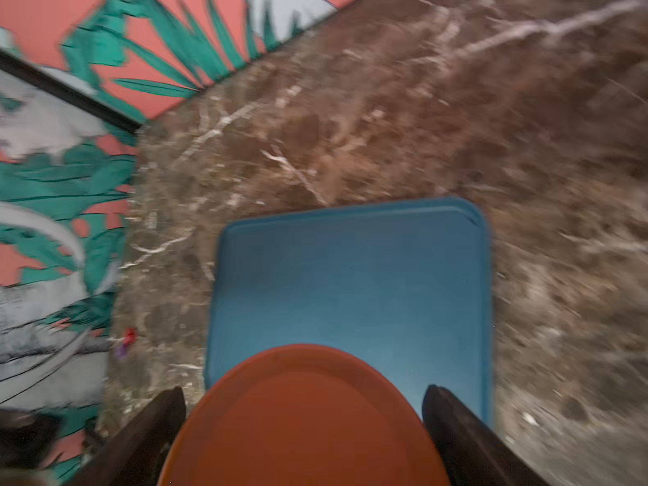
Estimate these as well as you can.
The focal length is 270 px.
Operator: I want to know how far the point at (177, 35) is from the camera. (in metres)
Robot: Estimated at 0.495 metres.
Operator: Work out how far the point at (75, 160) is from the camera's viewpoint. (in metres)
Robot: Looks like 0.606 metres.
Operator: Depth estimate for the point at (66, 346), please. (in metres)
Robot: That's 0.569 metres.
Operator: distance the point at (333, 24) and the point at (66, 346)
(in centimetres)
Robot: That's roughly 82.4 centimetres.
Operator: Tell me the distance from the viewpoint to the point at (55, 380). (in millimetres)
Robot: 548 millimetres or so.
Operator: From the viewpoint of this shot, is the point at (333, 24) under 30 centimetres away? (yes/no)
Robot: no
